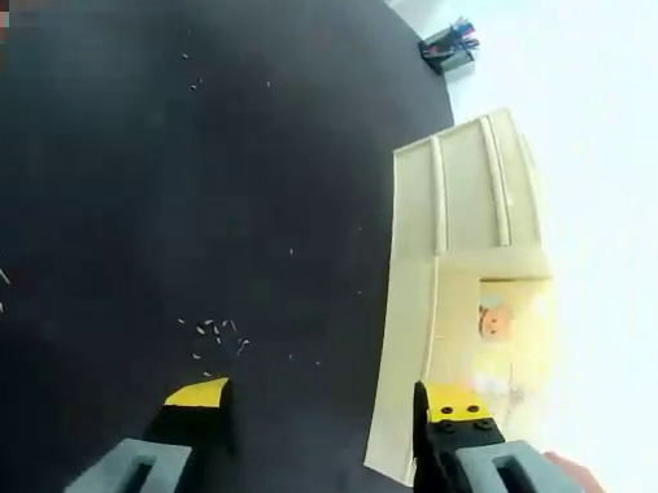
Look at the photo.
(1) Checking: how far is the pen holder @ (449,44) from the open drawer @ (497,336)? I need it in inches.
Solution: About 22.0 inches.
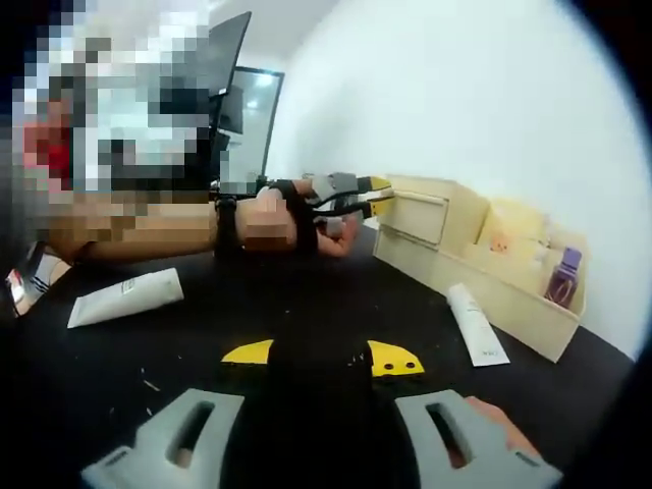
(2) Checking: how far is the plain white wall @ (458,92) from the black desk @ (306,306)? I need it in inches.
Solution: About 23.5 inches.
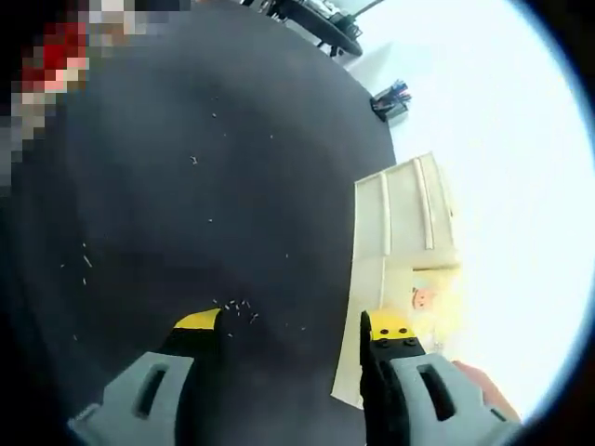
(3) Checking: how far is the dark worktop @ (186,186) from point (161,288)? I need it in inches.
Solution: About 3.6 inches.
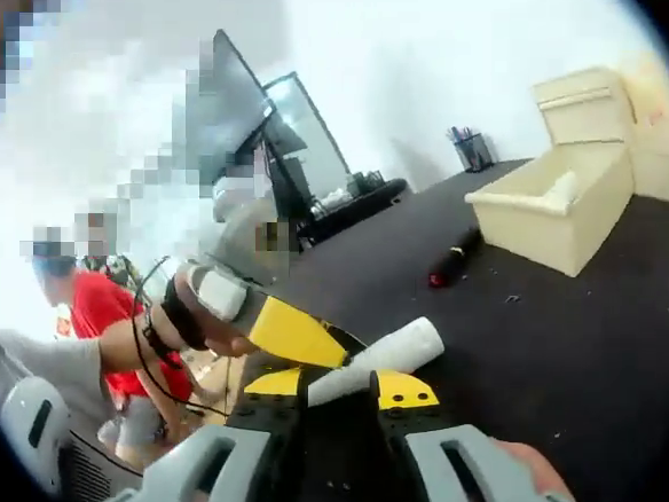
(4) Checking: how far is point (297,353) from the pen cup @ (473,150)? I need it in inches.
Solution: About 26.8 inches.
